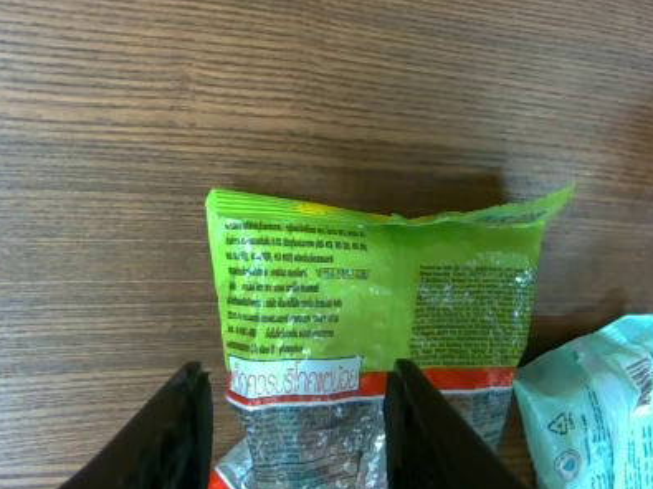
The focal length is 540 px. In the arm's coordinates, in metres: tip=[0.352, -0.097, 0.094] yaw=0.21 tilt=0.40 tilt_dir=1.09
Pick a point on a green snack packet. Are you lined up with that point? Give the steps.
Green snack packet: pixel (376, 299)
Where the gripper would land: (234, 270)
Gap right in the picture ≈ 0.048 m
Gap up in the picture ≈ -0.013 m
Picture right, in the arm's axes = (cos(yaw), sin(yaw)) = (cos(0.21), sin(0.21)) = (0.978, 0.208)
Picture up, in the arm's axes = (-sin(yaw), cos(yaw)) = (-0.208, 0.978)
Move = gap right × picture right + gap up × picture up = 0.048 × (0.978, 0.208) + (-0.013) × (-0.208, 0.978) = (0.050, -0.003) m
Goal = tip + move = (0.352, -0.097) + (0.050, -0.003) = (0.402, -0.100) m
Length of the move = √(0.050² + (-0.003)²) = 0.050 m
Lined up (within 0.02 m)? 0.050 ≥ 0.02, so no
